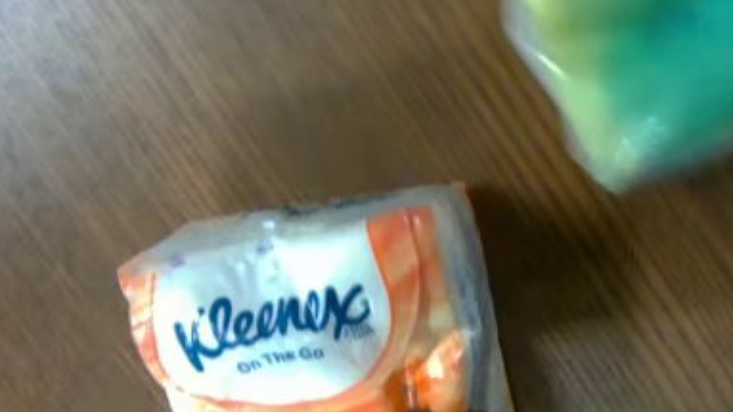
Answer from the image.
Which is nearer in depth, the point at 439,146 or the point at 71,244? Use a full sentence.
Looking at the point at 439,146 and the point at 71,244, the camera sits closer to the point at 439,146.
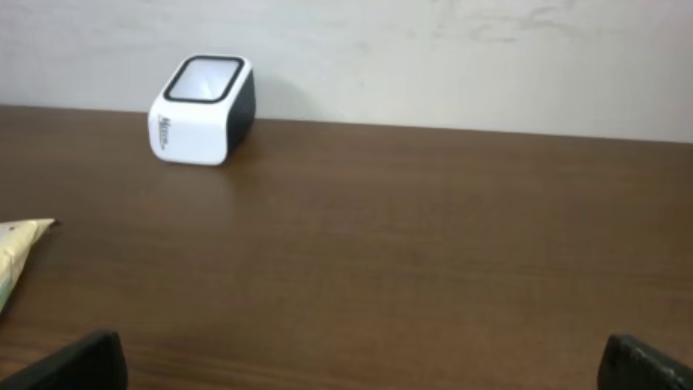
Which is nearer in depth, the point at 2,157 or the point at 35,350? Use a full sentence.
Looking at the point at 2,157 and the point at 35,350, the camera sits closer to the point at 35,350.
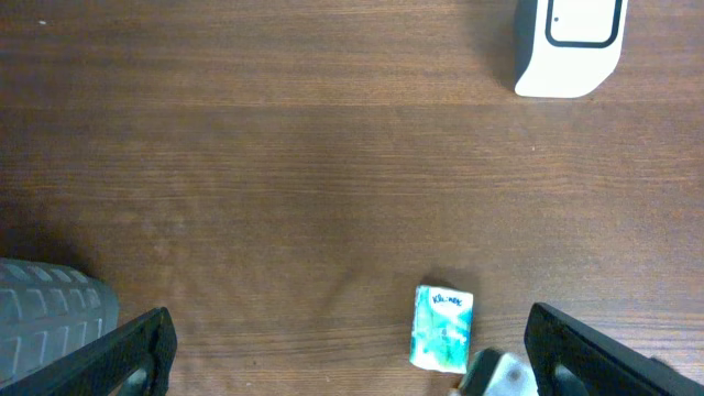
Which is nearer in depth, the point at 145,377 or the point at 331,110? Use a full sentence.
Looking at the point at 145,377 and the point at 331,110, the camera sits closer to the point at 145,377.
